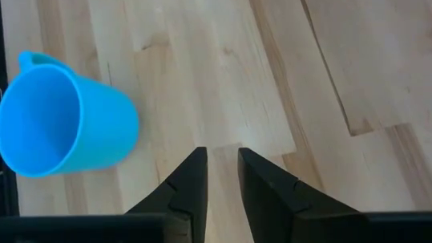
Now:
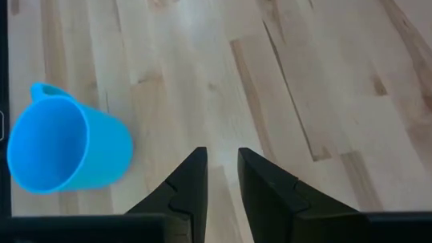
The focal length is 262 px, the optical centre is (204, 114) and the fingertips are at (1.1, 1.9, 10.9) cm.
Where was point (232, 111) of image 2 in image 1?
[251, 78]
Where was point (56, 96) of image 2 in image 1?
[45, 65]
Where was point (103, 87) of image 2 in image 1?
[104, 56]
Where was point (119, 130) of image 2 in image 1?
[121, 103]
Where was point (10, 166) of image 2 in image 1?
[0, 147]
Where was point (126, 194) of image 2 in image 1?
[133, 174]
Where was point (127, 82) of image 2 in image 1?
[129, 49]
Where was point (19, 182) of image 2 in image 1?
[10, 165]
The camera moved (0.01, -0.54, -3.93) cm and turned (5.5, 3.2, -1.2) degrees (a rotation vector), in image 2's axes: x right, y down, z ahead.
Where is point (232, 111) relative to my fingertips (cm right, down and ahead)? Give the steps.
In image 1: (251, 78)
Lens distortion: small
Without the rotation = (251, 78) rotated by (-5.5, -3.2, 1.2) degrees = (236, 104)
Shift in y = 104 - 111 = -7 px, too small to triangulate
Depth by eye ~ 28.5 cm
Right of the camera = (x - centre x) * depth / focal length = (232 - 204) * 28.5 / 262 = 3.0 cm
Down from the camera = (y - centre y) * depth / focal length = (111 - 114) * 28.5 / 262 = -0.3 cm
From the fingertips = (right, down, depth) - fingertips = (3.0, -0.3, 28.5) - (1.1, 1.9, 10.9) = (1.9, -2.2, 17.6) cm
Between the fingers? no
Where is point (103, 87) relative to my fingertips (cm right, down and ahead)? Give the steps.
In image 1: (104, 56)
Lens distortion: small
Without the rotation = (104, 56) rotated by (-5.5, -3.2, 1.2) degrees = (90, 79)
Shift in x = 90 - 103 = -13 px
Pixels from centre = 90 - 204 = -114 px
Depth = (focal length * move right - pixels from centre * move ahead) / shift = (262 * 0.01 - (-114) * (-3.93)) / (-13) = (2.62 - 448.02) / (-13) = -445.4 / (-13) = 34.3 cm
Right of the camera = (x - centre x) * depth / focal length = (103 - 204) * 34.3 / 262 = -13.2 cm
Down from the camera = (y - centre y) * depth / focal length = (87 - 114) * 34.3 / 262 = -3.5 cm
From the fingertips = (right, down, depth) - fingertips = (-13.2, -3.5, 34.3) - (1.1, 1.9, 10.9) = (-14.3, -5.4, 23.4) cm
Between the fingers? no
